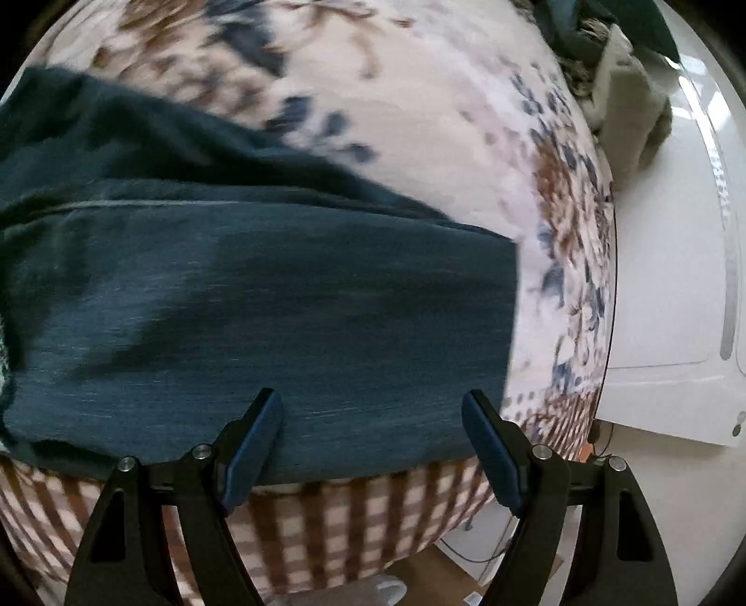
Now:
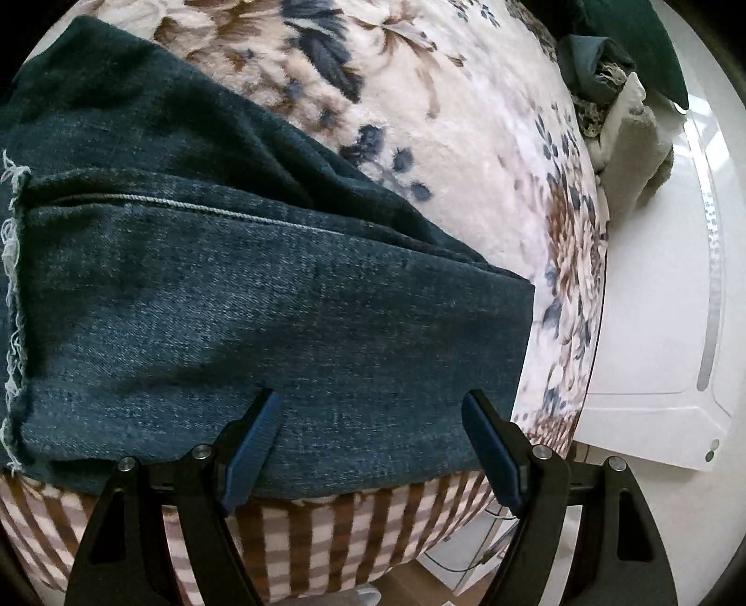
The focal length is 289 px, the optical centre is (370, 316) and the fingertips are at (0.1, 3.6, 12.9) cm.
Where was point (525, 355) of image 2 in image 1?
[515, 324]
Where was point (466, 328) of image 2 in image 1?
[433, 296]
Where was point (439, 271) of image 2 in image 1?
[378, 228]
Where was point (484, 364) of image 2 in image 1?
[464, 337]
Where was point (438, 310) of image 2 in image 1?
[384, 273]
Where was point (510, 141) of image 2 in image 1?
[477, 96]
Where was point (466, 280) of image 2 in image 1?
[416, 237]
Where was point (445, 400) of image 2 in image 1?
[423, 379]
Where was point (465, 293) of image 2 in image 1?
[416, 252]
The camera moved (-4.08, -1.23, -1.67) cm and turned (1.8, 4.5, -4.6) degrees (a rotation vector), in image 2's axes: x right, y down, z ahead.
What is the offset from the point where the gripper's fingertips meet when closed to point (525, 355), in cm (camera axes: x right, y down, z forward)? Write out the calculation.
In image 1: (515, 324)
Lens distortion: too large to triangulate
Depth: about 20.9 cm
Right of the camera: about 12.6 cm
Down from the camera: about 3.1 cm
From the fingertips = (right, down, depth) - fingertips = (12.6, 3.1, 20.9) - (0.1, 3.6, 12.9) = (12.5, -0.5, 8.0) cm
Between the fingers? no
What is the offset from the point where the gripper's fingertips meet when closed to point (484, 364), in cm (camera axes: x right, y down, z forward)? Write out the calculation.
In image 1: (464, 337)
Lens distortion: too large to triangulate
Depth: about 18.3 cm
Right of the camera: about 7.7 cm
Down from the camera: about 3.3 cm
From the fingertips = (right, down, depth) - fingertips = (7.7, 3.3, 18.3) - (0.1, 3.6, 12.9) = (7.6, -0.3, 5.4) cm
Between the fingers? no
